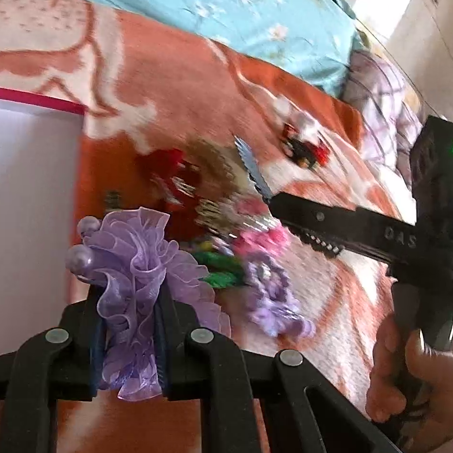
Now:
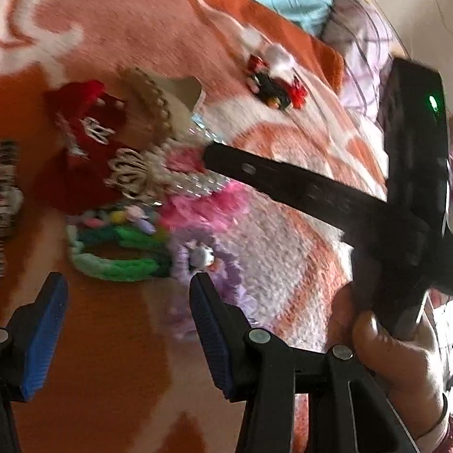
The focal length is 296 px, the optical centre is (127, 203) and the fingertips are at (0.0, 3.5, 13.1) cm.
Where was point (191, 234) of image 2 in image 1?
[256, 257]
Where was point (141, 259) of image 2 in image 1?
[224, 273]
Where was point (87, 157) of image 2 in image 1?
[182, 205]
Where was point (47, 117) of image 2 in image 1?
[139, 175]
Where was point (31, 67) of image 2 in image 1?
[119, 134]
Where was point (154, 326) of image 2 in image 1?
[235, 319]
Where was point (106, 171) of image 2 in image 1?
[195, 214]
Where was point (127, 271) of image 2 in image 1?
[215, 280]
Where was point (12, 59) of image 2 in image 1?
[103, 126]
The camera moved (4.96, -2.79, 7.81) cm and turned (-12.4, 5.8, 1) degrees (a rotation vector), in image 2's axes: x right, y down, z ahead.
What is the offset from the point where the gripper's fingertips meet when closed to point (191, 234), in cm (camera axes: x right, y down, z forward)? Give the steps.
In image 1: (256, 257)
Lens distortion: too large to triangulate
Estimated depth: about 18.1 cm
Right of the camera = (x - centre x) * depth / focal length = (191 - 127) * 18.1 / 296 = 3.9 cm
Down from the camera = (y - centre y) * depth / focal length = (234 - 203) * 18.1 / 296 = 1.9 cm
From the fingertips = (right, down, depth) - fingertips = (3.9, 1.9, 18.1) - (0.0, 3.5, 13.1) = (3.9, -1.6, 5.0) cm
Is that point where the fingertips would close? no
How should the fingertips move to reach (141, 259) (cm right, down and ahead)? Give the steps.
In image 1: (224, 273)
Lens distortion: too large to triangulate
Estimated depth: about 17.1 cm
Right of the camera = (x - centre x) * depth / focal length = (141 - 127) * 17.1 / 296 = 0.8 cm
Down from the camera = (y - centre y) * depth / focal length = (259 - 203) * 17.1 / 296 = 3.2 cm
From the fingertips = (right, down, depth) - fingertips = (0.8, 3.2, 17.1) - (0.0, 3.5, 13.1) = (0.8, -0.3, 4.0) cm
Is that point where the fingertips would close? no
